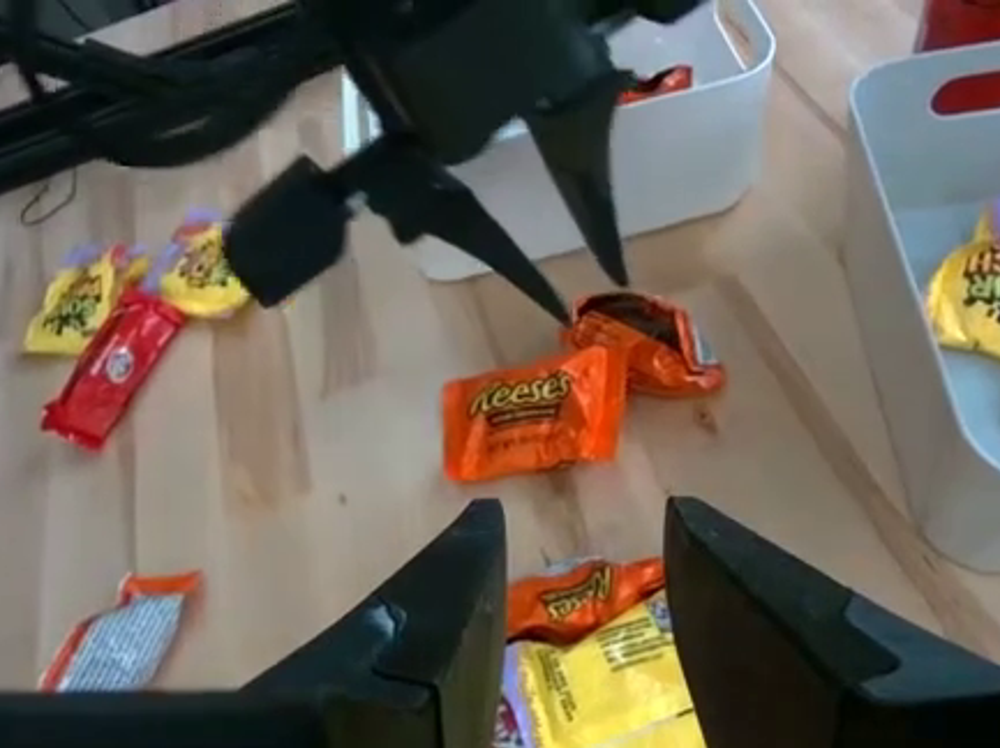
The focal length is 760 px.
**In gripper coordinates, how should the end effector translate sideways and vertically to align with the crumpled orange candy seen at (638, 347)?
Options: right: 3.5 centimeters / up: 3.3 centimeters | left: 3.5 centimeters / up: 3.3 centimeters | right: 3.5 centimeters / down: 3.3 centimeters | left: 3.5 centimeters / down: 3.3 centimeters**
right: 3.5 centimeters / down: 3.3 centimeters

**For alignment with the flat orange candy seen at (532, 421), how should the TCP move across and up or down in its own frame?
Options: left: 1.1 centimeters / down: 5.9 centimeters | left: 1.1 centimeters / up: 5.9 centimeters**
left: 1.1 centimeters / down: 5.9 centimeters

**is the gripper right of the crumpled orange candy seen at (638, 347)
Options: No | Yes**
No

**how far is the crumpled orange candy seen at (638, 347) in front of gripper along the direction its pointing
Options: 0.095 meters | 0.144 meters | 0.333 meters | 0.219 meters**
0.219 meters

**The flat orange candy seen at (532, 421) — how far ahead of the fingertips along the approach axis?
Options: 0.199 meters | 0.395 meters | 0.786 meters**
0.199 meters

